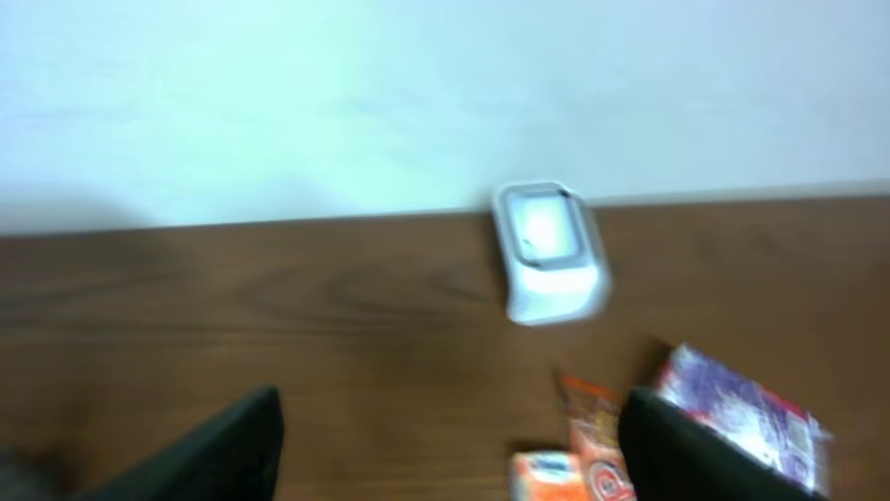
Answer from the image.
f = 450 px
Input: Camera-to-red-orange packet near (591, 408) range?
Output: 40.8 cm
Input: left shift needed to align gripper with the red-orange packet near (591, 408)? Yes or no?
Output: no
